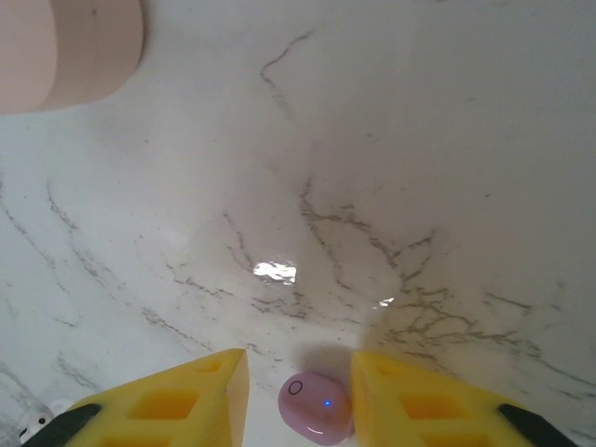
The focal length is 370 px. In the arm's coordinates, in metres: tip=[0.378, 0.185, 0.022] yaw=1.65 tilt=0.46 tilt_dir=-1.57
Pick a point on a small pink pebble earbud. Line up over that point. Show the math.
Small pink pebble earbud: at (315, 407)
Going straight down, the gripper lands at: (315, 343)
Error right in the picture ≈ 0.005 m
Error up in the picture ≈ -0.010 m
Picture right, in the arm's axes = (cos(yaw), sin(yaw)) = (cos(1.65), sin(1.65)) = (-0.079, 0.997)
Picture up, in the arm's axes = (-sin(yaw), cos(yaw)) = (-0.997, -0.079)
Move = error right * picture right + error up * picture up = 0.005 * (-0.079, 0.997) + (-0.010) * (-0.997, -0.079) = (0.010, 0.006) m
Target = tip + move = (0.378, 0.185) + (0.010, 0.006) = (0.388, 0.191) m
Distance to move = sqrt(0.010^2 + 0.006^2) = 0.012 m
Lined up before moving (within 0.02 m)? 0.012 < 0.02, so yes
